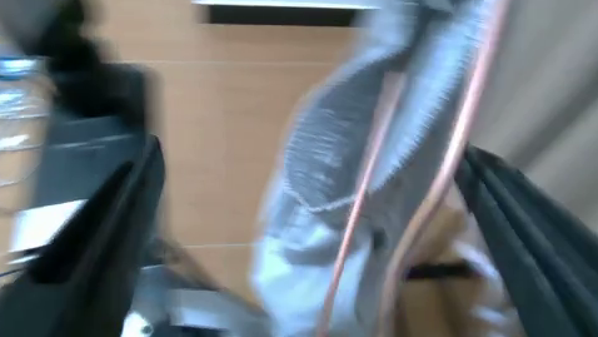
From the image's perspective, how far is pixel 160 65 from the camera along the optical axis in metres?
1.61

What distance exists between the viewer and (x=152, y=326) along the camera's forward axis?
0.37 metres

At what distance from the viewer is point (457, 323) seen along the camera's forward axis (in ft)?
3.61

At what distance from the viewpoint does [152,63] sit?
1.61 meters

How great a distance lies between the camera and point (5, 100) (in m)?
1.38

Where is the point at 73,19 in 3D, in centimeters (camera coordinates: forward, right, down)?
(40.6, -23.2, -15.3)

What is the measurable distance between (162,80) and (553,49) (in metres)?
1.27

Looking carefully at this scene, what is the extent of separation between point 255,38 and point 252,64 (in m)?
0.16

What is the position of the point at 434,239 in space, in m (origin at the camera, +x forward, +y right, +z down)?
(1.250, 0.412, 0.218)

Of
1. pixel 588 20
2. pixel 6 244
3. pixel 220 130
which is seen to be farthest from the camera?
pixel 220 130

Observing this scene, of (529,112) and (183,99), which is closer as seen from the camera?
(529,112)

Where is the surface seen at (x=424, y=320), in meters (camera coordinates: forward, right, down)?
(1.100, 0.338, 0.409)

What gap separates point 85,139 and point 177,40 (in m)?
1.35

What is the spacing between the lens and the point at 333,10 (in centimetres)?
187.4

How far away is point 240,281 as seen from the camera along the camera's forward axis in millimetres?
1123

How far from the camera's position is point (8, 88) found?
1419 mm

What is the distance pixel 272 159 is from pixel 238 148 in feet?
0.41

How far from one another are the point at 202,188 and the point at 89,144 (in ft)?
2.70

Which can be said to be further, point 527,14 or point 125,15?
point 125,15

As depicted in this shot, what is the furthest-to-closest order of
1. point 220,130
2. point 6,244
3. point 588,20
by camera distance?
1. point 220,130
2. point 6,244
3. point 588,20

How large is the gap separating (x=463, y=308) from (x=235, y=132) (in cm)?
90.5

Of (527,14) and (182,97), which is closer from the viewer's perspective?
(527,14)

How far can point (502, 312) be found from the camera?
1132mm
